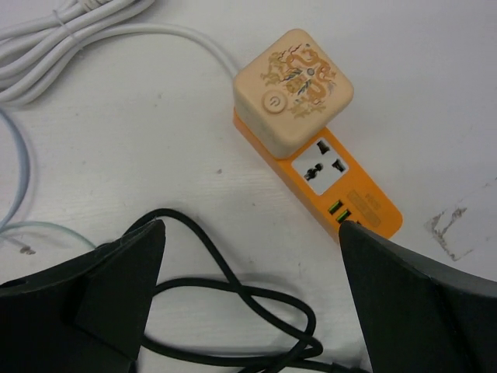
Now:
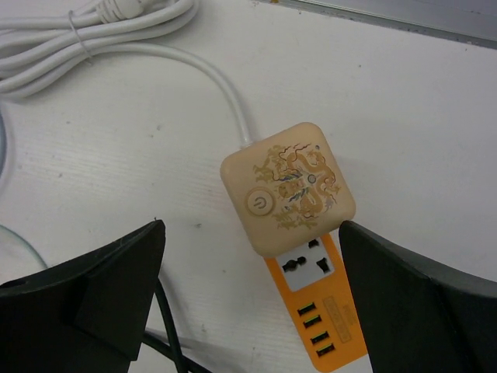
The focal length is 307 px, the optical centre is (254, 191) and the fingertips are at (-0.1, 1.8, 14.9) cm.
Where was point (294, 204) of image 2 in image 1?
[303, 96]
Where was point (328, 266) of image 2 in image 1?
[342, 165]
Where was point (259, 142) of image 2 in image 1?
[259, 55]
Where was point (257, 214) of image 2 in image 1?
[275, 111]
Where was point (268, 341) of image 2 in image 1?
[310, 254]
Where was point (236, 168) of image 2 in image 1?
[246, 81]
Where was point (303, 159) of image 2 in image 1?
[299, 58]
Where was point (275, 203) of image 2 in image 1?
[286, 99]
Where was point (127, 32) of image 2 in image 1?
[110, 15]
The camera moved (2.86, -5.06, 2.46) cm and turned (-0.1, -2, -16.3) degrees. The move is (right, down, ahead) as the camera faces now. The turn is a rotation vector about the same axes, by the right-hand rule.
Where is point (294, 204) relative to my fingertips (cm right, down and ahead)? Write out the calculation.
In image 1: (303, 96)
Lens distortion: small
With the camera's turn undone = (303, 96) rotated by (0.1, 2, 16.3) degrees = (339, 114)
Shift in y = 114 - 204 = -90 px
Pixels from centre = 114 - 191 = -77 px
Depth = (focal length * move down - pixels from centre * move ahead) / shift = (307 * (-5.06) - (-77) * 2.46) / (-90) = (-1553.42 - (-189.42)) / (-90) = -1364 / (-90) = 15.2 cm
Right of the camera = (x - centre x) * depth / focal length = (294 - 254) * 15.2 / 307 = 2.0 cm
Down from the camera = (y - centre y) * depth / focal length = (204 - 191) * 15.2 / 307 = 0.6 cm
From the fingertips = (right, down, depth) - fingertips = (2.0, 0.6, 15.2) - (-0.1, 1.8, 14.9) = (2.1, -1.2, 0.3) cm
Between the fingers? maybe
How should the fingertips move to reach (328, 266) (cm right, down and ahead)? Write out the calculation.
In image 1: (342, 165)
Lens distortion: small
With the camera's turn undone = (342, 165) rotated by (0.1, 2, 16.3) degrees = (357, 192)
Shift in y = 192 - 266 = -74 px
Pixels from centre = 192 - 191 = 1 px
Depth = (focal length * move down - pixels from centre * move ahead) / shift = (307 * (-5.06) - 1 * 2.46) / (-74) = (-1553.42 - 2.46) / (-74) = -1555.88 / (-74) = 21.0 cm
Right of the camera = (x - centre x) * depth / focal length = (328 - 254) * 21.0 / 307 = 5.1 cm
Down from the camera = (y - centre y) * depth / focal length = (266 - 191) * 21.0 / 307 = 5.1 cm
From the fingertips = (right, down, depth) - fingertips = (5.1, 5.1, 21.0) - (-0.1, 1.8, 14.9) = (5.2, 3.3, 6.1) cm
Between the fingers? no
